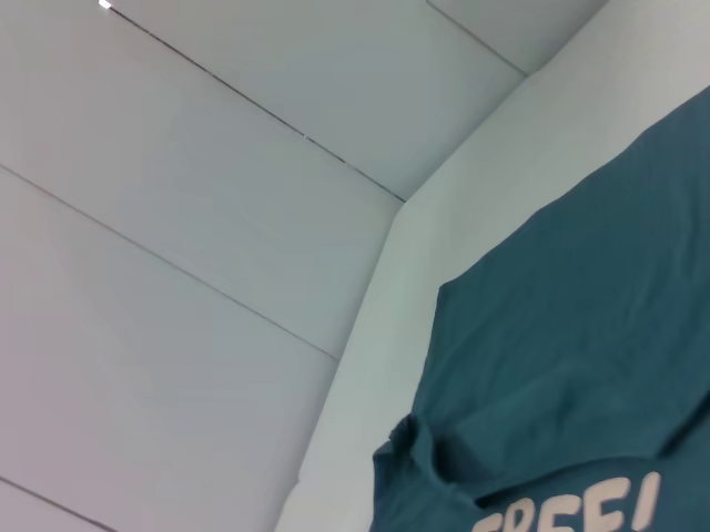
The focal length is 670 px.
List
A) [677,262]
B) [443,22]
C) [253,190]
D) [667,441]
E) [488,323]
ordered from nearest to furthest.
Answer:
[667,441]
[677,262]
[488,323]
[443,22]
[253,190]

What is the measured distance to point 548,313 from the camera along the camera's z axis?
585 millimetres

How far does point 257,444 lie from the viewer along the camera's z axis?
3.229 feet

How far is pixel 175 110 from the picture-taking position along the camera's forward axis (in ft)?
3.934

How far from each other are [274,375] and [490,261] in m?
0.435

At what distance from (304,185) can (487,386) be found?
0.726 meters

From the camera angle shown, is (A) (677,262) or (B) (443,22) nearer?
(A) (677,262)

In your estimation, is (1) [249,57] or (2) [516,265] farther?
(1) [249,57]

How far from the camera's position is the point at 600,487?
0.412 metres

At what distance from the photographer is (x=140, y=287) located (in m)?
1.018

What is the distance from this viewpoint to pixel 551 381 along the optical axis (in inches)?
20.52

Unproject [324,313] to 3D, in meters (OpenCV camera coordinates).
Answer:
(-0.064, 0.075, 1.140)

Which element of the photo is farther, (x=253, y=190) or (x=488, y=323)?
(x=253, y=190)

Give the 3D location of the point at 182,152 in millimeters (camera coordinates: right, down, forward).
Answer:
(-309, -201, 1164)

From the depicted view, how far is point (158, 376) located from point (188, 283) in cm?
16.0

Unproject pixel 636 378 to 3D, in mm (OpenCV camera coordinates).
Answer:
(177, 71, 438)

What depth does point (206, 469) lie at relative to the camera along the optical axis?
3.075ft

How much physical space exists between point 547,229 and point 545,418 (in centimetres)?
24.0

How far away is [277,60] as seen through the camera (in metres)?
1.190

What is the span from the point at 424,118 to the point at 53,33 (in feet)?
2.132

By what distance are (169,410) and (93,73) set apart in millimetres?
602

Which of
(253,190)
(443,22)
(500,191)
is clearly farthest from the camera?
(253,190)

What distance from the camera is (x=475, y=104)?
3.694 ft
